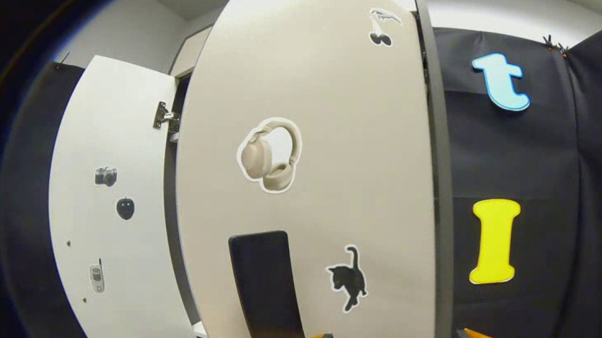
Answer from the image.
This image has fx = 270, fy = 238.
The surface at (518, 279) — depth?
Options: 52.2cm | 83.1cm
52.2cm
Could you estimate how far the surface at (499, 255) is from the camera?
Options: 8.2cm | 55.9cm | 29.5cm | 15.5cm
55.9cm
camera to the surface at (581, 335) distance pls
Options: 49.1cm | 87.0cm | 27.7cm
27.7cm
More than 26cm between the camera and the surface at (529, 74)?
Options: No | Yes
Yes
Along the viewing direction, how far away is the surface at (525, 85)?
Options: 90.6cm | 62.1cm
62.1cm
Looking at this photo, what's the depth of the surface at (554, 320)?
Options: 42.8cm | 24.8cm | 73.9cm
42.8cm
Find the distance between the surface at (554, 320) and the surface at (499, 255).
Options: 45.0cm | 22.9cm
45.0cm
